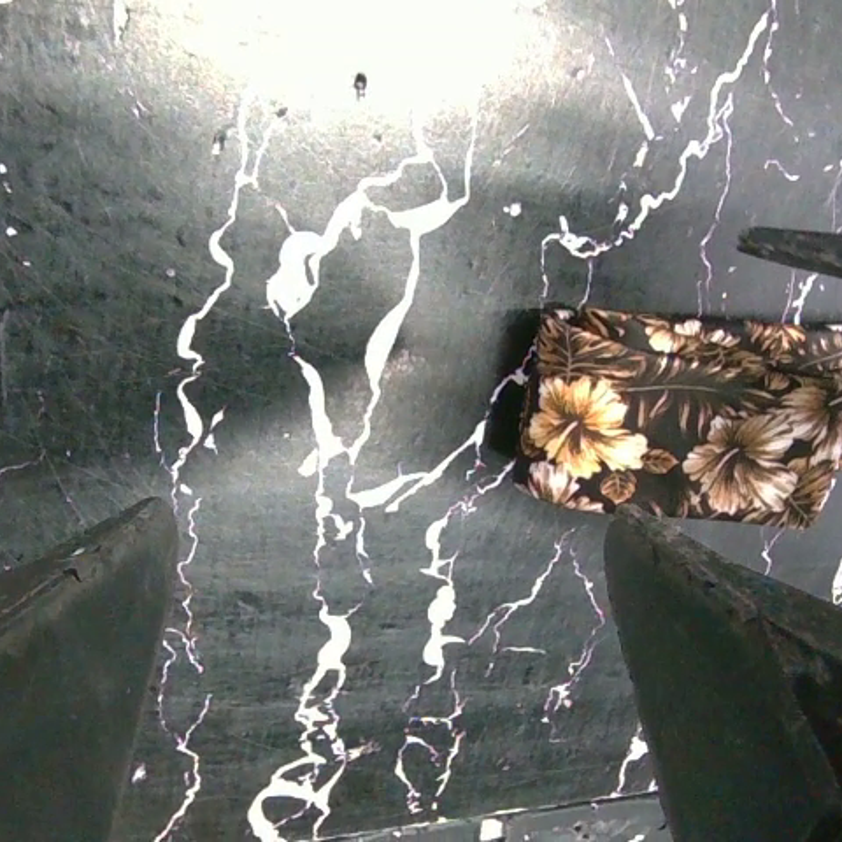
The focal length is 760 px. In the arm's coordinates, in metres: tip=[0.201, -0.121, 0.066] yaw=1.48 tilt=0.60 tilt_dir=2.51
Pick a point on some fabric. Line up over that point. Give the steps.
Fabric: pixel (695, 416)
Spot straight below the gripper: (322, 426)
Offset right in the image ≈ 0.080 m
Offset up in the image ≈ 0.008 m
Image right, in the arm's axes = (cos(yaw), sin(yaw)) = (cos(1.48), sin(1.48)) = (0.091, 0.996)
Image up, in the arm's axes = (-sin(yaw), cos(yaw)) = (-0.996, 0.091)
Move = offset right × image right + offset up × image up = 0.080 × (0.091, 0.996) + 0.008 × (-0.996, 0.091) = (-0.001, 0.080) m
Target = tip + move = (0.201, -0.121) + (-0.001, 0.080) = (0.200, -0.041) m
Length of the move = √((-0.001)² + 0.080²) = 0.080 m
Lined up before moving (within 0.02 m)? 0.080 ≥ 0.02, so no
